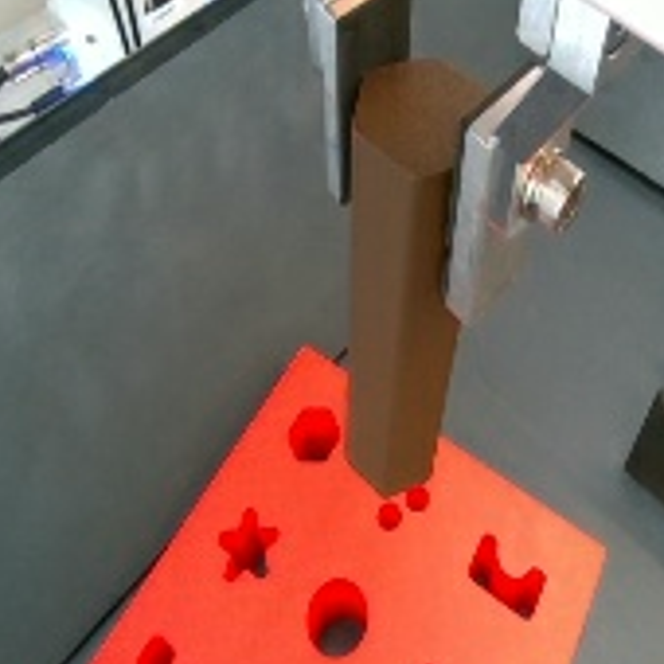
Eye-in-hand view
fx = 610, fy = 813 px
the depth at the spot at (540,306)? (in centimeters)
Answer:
Estimated at 51.3 centimeters.
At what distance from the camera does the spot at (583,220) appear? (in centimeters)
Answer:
I'd estimate 55.8 centimeters.
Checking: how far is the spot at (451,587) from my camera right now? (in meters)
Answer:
0.355 meters from the camera.
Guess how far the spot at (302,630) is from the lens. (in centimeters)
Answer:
It's 35.1 centimeters away.
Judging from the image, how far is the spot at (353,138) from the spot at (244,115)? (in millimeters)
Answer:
Just about 346 millimeters.
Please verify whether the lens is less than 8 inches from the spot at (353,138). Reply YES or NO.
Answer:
YES.
